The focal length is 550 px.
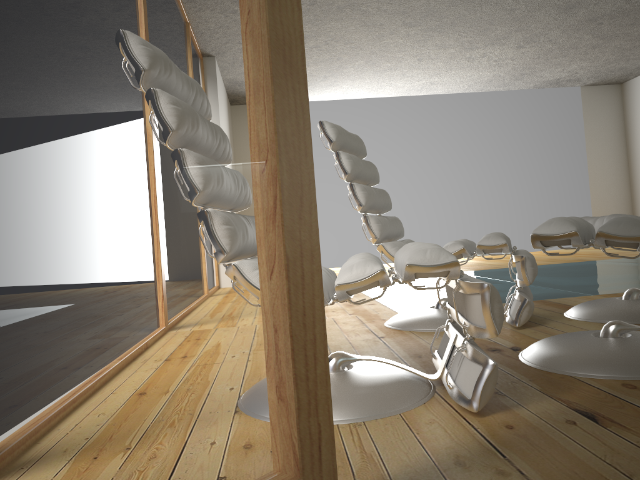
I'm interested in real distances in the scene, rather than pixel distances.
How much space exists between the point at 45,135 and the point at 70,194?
64 mm

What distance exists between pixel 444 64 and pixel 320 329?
650 cm

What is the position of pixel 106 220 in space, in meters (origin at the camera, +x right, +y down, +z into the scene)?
(-0.23, 0.00, 0.61)

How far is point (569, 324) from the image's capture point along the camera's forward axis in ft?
7.50

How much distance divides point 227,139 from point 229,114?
0.11 feet

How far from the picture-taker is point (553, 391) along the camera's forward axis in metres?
1.39

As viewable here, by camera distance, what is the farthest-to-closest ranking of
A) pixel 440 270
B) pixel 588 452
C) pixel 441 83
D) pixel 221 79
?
pixel 441 83
pixel 440 270
pixel 588 452
pixel 221 79

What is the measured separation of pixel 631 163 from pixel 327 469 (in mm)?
9000

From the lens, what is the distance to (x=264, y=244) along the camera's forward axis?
0.79m

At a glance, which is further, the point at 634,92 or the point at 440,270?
the point at 634,92

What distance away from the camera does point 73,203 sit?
579 mm

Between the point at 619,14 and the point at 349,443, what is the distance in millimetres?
5875

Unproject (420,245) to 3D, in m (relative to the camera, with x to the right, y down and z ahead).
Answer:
(0.25, 0.05, 1.37)

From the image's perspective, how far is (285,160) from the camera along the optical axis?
0.81m

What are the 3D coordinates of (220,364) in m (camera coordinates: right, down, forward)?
(-0.13, 0.18, 0.71)

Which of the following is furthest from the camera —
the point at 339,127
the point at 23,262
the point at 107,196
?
the point at 339,127

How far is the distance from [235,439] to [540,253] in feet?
25.2

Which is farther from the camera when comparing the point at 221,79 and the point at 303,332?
the point at 303,332

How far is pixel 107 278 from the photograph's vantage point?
1.97 feet

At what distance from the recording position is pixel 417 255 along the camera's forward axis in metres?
1.28

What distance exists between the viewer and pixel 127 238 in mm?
623

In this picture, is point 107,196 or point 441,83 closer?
point 107,196

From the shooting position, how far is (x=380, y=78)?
7.18m
